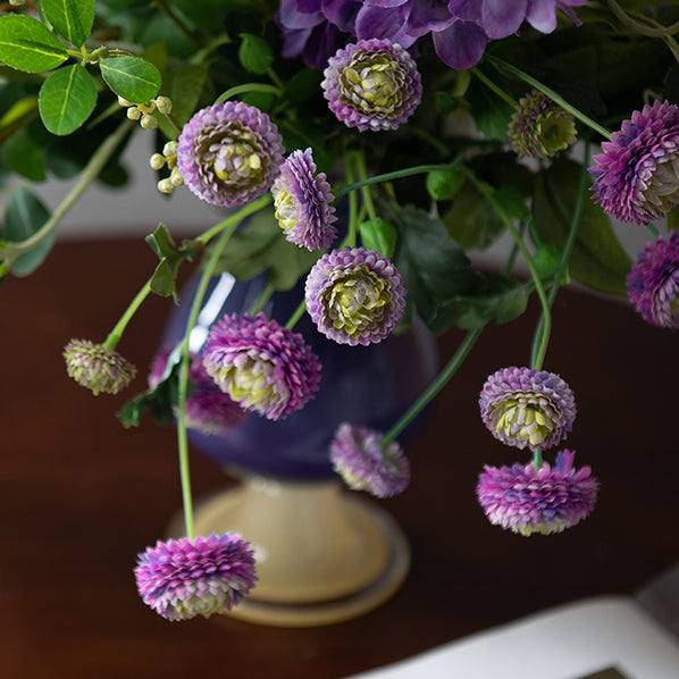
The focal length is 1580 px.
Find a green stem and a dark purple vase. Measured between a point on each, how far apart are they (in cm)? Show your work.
Green stem: at (184, 380), depth ≈ 68.2 cm
Dark purple vase: at (335, 399), depth ≈ 85.0 cm
Offset in the image plane ≈ 6.6 cm
Depth offset = 85.0 - 68.2 = 16.8 cm
Straight-line distance = √(offset in the image plane² + depth offset²) = √(6.6² + 16.8²) = 18.0 cm
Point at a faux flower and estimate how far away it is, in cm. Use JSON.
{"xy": [195, 575], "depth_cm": 63.2}
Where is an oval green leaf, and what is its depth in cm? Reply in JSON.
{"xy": [67, 99], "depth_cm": 60.2}
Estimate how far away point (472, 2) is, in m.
0.587
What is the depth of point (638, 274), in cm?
64.8
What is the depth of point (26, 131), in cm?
77.3
